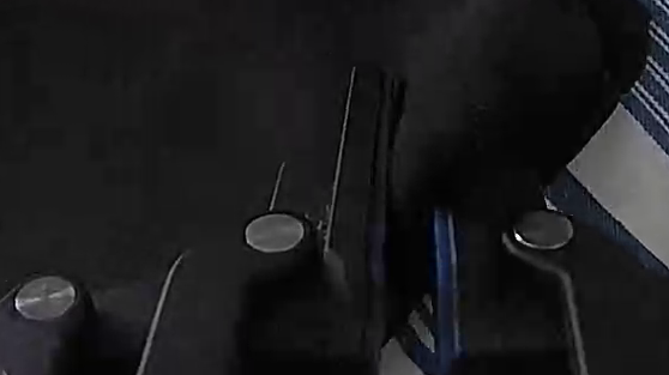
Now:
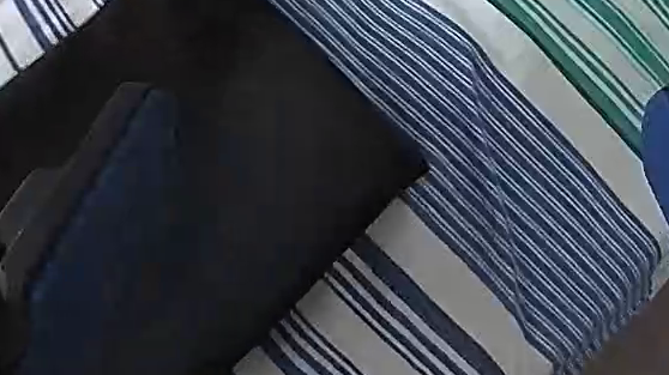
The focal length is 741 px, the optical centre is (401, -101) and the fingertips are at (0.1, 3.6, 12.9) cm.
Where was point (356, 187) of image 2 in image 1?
[550, 69]
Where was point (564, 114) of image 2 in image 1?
out of view
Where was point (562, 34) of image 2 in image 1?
out of view
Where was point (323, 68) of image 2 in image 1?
out of view
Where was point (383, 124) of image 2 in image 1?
out of view
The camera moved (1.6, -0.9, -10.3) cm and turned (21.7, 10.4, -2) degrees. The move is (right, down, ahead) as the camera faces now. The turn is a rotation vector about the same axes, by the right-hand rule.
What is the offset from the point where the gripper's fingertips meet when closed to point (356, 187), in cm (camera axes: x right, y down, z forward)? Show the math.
Same point in image 1: (550, 69)
Lens distortion: noticeable, but triangulation still works here
With the camera's turn undone = (550, 69) rotated by (-21.7, -10.4, 2) degrees = (414, 407)
Shift in y = 407 - 187 = 220 px
Pixels from centre = 407 - (-101) = 508 px
Depth = (focal length × move down - pixels from centre × move ahead) / shift = (741 × (-0.9) - 508 × (-10.3)) / 220 = (-666.9 - (-5232.4)) / 220 = 4565.5 / 220 = 20.8 cm
Right of the camera ≈ -1.3 cm
Down from the camera ≈ 8.5 cm
From the fingertips = (right, down, depth) - fingertips = (-1.3, 8.5, 20.8) - (0.1, 3.6, 12.9) = (-1.4, 4.9, 7.9) cm
Between the fingers? no
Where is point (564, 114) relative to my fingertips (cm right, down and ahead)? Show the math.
Same point in image 1: out of view, so can't triangulate
Estimated depth ≈ 22.3 cm
Right of the camera ≈ 5.1 cm
Down from the camera ≈ 6.8 cm
From the fingertips = (right, down, depth) - fingertips = (5.1, 6.8, 22.3) - (0.1, 3.6, 12.9) = (5.0, 3.2, 9.4) cm
Between the fingers? no
